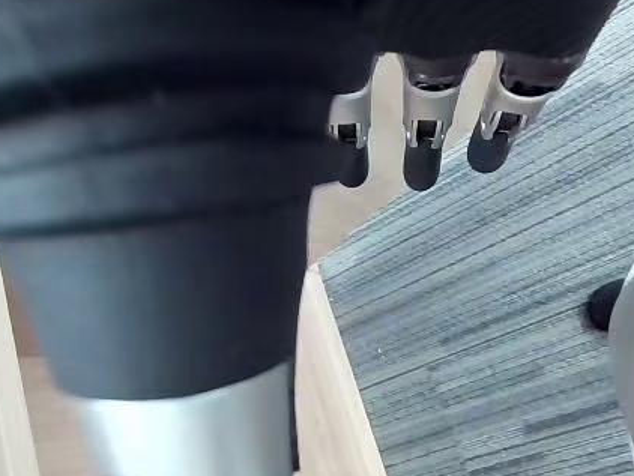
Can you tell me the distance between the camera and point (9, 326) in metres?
0.318

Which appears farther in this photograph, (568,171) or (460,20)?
(568,171)

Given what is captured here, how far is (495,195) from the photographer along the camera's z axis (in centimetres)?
61.1

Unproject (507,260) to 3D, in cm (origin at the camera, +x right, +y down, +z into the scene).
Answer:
(25.3, 3.0, 58.9)

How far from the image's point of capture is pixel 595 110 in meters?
0.565

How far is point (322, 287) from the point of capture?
725mm

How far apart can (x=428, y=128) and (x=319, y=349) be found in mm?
528

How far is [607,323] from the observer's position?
0.509 m

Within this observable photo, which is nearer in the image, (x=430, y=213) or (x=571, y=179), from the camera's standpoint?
(x=571, y=179)

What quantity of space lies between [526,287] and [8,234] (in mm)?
606

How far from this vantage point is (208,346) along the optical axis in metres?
0.050

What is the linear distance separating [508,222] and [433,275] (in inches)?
4.86

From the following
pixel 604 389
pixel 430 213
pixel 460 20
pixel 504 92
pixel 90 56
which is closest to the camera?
pixel 90 56

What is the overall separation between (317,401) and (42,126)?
0.636 metres

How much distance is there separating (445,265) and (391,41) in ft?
1.925

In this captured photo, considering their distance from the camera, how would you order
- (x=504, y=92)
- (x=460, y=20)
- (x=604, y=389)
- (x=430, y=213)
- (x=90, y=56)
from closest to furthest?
(x=90, y=56)
(x=460, y=20)
(x=504, y=92)
(x=604, y=389)
(x=430, y=213)

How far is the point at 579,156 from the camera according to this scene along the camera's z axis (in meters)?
0.565

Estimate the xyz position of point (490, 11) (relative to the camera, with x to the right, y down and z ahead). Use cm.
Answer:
(2.7, -3.5, 7.4)

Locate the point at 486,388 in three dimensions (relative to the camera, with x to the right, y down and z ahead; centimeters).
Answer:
(22.4, 19.9, 57.4)

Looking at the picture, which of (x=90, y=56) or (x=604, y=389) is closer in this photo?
(x=90, y=56)

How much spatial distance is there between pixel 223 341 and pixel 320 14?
1.48 inches

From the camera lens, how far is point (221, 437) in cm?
5.2

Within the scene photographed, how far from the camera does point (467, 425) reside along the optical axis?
57.7 cm
